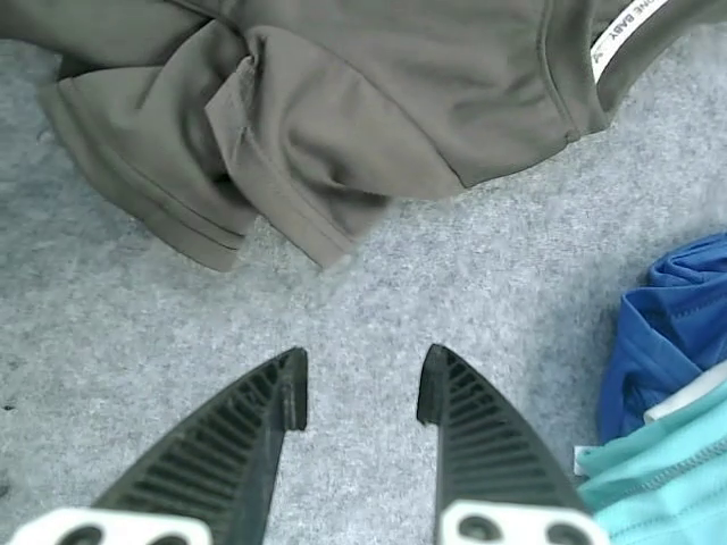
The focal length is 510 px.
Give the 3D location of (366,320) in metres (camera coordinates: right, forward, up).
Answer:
(0.005, 0.251, -0.027)

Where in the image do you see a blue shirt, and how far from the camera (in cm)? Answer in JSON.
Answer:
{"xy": [670, 329], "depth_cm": 24.2}

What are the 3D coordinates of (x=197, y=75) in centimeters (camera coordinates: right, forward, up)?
(-6.4, 20.9, 7.7)

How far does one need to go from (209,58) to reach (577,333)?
0.698ft

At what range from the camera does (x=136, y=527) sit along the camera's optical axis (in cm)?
7.1

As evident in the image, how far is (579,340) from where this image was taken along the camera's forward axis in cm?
25.7

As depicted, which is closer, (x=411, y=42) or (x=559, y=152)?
(x=411, y=42)

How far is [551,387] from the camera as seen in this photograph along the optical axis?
0.256m

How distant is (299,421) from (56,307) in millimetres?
178

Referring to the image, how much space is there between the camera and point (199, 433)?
9.6 centimetres

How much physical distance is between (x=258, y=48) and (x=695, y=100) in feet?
0.719

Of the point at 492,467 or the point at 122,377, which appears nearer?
the point at 492,467

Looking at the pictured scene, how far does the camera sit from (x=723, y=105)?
263mm

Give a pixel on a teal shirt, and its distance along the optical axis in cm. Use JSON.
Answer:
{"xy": [665, 478], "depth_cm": 20.0}

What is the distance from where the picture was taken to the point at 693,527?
0.645ft

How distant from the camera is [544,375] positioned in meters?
0.256

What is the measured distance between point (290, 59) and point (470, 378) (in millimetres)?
145

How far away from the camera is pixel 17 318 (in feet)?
0.791

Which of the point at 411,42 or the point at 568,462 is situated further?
the point at 568,462
